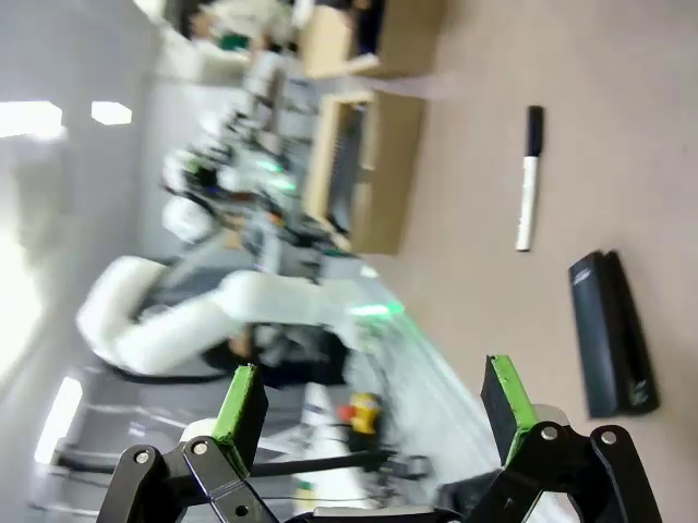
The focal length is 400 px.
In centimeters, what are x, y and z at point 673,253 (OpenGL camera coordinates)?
(21.3, 1.0, -19.9)

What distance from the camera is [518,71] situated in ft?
1.13

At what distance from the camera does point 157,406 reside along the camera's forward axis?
3.73m

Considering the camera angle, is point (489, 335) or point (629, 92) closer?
point (629, 92)

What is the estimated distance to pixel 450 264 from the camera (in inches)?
18.39

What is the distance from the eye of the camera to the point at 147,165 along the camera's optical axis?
491.5cm

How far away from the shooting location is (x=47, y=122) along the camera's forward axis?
203.8cm

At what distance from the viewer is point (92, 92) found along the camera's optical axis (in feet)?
9.04

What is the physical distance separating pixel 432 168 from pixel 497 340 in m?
0.26

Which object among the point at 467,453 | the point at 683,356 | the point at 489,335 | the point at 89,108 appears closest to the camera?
the point at 683,356

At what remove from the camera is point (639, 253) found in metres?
0.23

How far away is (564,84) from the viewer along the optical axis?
288 millimetres

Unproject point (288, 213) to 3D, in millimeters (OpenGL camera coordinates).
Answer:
(-391, 358, -2498)

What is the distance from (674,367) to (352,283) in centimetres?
78.7

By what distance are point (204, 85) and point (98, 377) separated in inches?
156.77

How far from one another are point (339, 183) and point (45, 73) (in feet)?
8.60

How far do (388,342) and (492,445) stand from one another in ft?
1.36

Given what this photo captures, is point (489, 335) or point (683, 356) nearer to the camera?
point (683, 356)

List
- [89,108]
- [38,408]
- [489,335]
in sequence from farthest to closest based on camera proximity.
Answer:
[89,108], [38,408], [489,335]

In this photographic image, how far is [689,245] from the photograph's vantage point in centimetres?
18.6

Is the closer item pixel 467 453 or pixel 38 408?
pixel 467 453

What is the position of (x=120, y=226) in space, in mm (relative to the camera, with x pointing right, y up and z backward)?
(-2819, 527, -4303)

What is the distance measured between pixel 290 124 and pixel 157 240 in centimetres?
350.9
